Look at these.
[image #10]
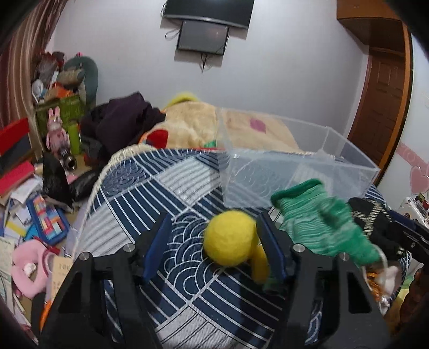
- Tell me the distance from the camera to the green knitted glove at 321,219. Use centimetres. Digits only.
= 9.7
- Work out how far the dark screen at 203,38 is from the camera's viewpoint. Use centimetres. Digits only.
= 100.4
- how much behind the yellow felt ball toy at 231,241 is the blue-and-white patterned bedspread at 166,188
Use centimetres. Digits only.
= 8.7
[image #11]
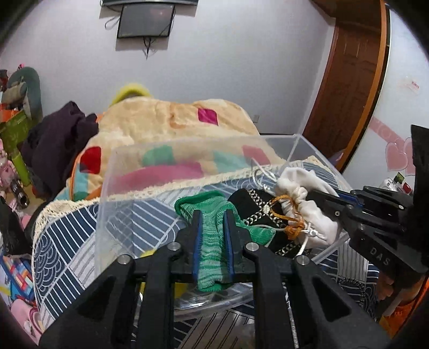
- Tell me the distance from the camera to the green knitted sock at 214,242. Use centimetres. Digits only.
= 11.4
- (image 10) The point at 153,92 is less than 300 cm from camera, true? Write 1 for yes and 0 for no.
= 1
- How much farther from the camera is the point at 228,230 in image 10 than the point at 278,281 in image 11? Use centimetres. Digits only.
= 6.7
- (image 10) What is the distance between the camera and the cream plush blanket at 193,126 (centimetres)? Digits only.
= 65.1
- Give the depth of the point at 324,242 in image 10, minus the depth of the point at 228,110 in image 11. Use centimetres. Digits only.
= -62.0
